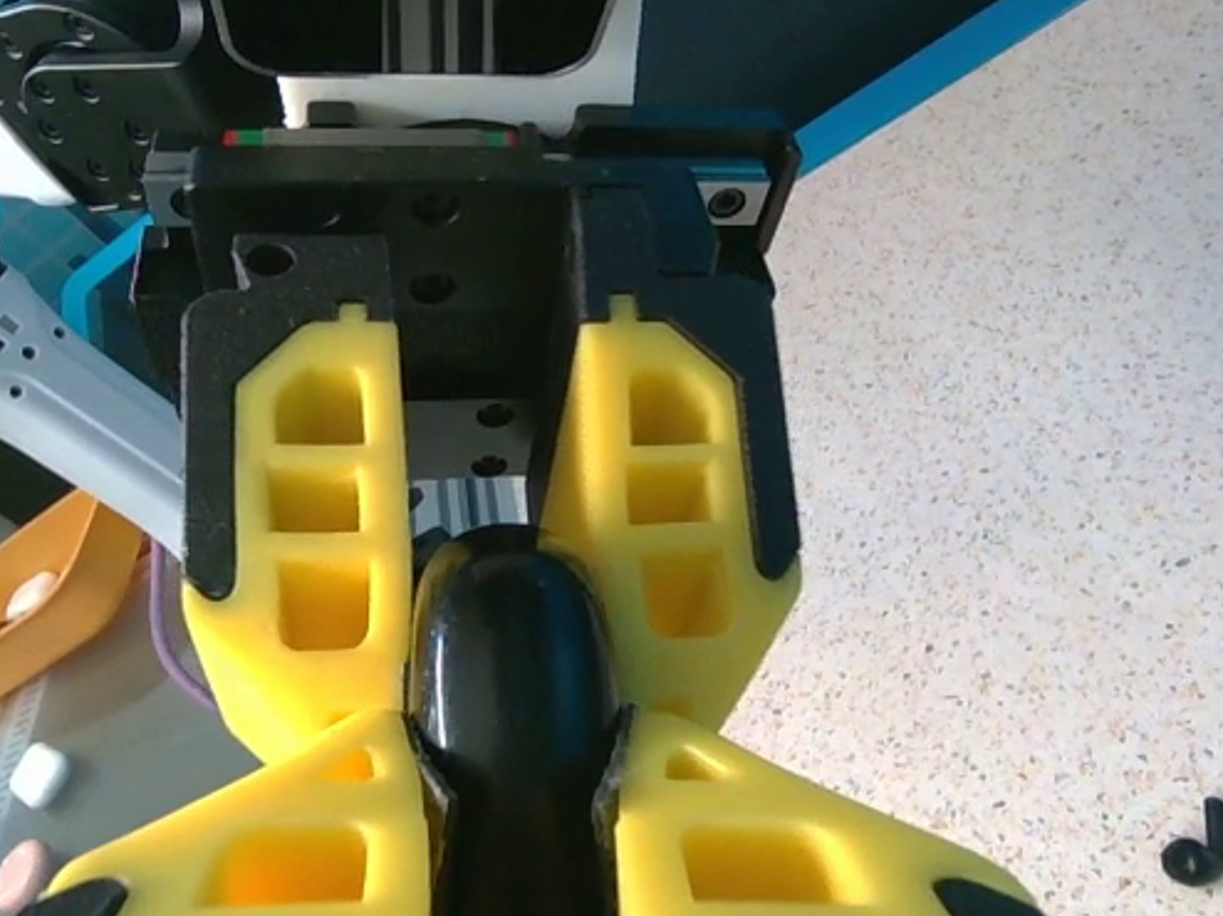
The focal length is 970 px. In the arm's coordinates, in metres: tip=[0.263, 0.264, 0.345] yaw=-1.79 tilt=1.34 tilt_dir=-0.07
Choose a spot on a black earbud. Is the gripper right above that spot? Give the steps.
Black earbud: at (1192, 862)
Spot straight below the gripper: (525, 773)
Offset right in the picture: about 0.058 m
Offset up in the picture: about 0.093 m (measured in the arm's xy plane; from this camera angle, the point appears below the landing spot)
Picture right, in the arm's axes = (cos(yaw), sin(yaw)) = (cos(-1.79), sin(-1.79)) = (-0.217, -0.976)
Picture up, in the arm's axes = (-sin(yaw), cos(yaw)) = (0.976, -0.217)
Move = offset right * picture right + offset up * picture up = 0.058 * (-0.217, -0.976) + 0.093 * (0.976, -0.217) = (0.078, -0.077) m
Target = tip + move = (0.263, 0.264) + (0.078, -0.077) = (0.341, 0.187) m
Length of the move = sqrt(0.078^2 + (-0.077)^2) = 0.110 m
Lined up (within 0.02 m)? 0.110 >= 0.02, so no
